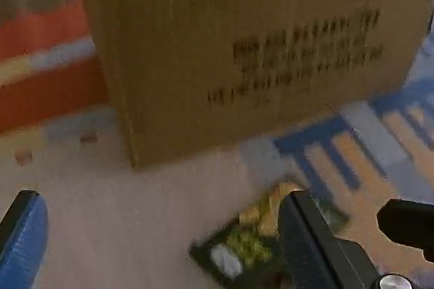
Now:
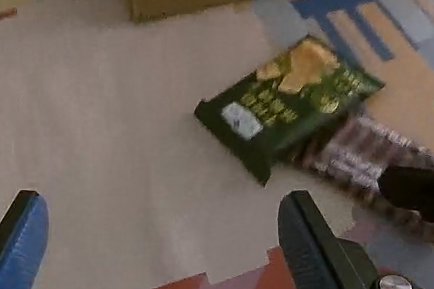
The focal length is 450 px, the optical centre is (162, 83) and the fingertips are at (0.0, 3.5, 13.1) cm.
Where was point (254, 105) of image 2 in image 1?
[237, 247]
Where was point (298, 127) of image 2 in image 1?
[274, 264]
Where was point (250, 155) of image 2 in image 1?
[234, 286]
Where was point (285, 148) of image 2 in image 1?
[262, 284]
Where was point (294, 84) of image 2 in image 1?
[271, 224]
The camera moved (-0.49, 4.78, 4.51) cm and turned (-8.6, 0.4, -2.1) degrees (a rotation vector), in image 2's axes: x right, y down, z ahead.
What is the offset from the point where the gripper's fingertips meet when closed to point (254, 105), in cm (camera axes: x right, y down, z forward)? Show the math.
Same point in image 1: (237, 247)
Lens distortion: too large to triangulate
Depth by eye ≈ 20.9 cm
Right of the camera = (x − centre x) × depth / focal length = (254 − 162) × 20.9 / 450 = 4.3 cm
Down from the camera = (y − centre y) × depth / focal length = (105 − 83) × 20.9 / 450 = 1.0 cm
Offset = (right, down, depth) − fingertips = (4.3, 1.0, 20.9) − (0.0, 3.5, 13.1) = (4.3, -2.5, 7.8) cm
Between the fingers? no
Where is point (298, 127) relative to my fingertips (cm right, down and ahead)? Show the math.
Same point in image 1: (274, 264)
Lens distortion: too large to triangulate
Depth by eye ≈ 19.9 cm
Right of the camera ≈ 6.2 cm
Down from the camera ≈ 2.0 cm
Offset = (right, down, depth) − fingertips = (6.2, 2.0, 19.9) − (0.0, 3.5, 13.1) = (6.2, -1.5, 6.8) cm
Between the fingers? no
